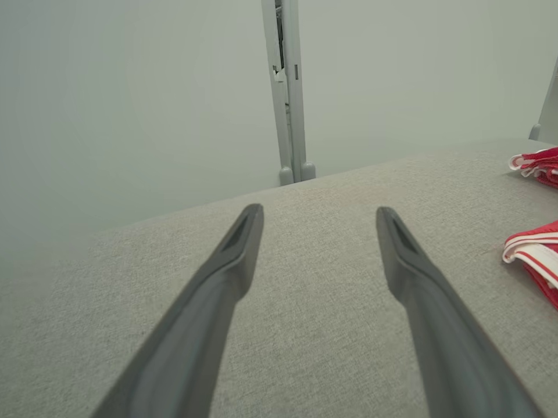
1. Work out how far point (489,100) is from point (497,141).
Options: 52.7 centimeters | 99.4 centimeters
52.7 centimeters
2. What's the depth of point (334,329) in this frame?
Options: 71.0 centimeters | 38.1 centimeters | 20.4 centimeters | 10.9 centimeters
20.4 centimeters
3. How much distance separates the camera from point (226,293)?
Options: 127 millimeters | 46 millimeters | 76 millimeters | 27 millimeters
76 millimeters
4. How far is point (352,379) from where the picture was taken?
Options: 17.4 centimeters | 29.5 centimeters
17.4 centimeters
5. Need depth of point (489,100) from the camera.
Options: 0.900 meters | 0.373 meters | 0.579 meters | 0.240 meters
0.900 meters
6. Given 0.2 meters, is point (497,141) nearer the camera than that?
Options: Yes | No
No
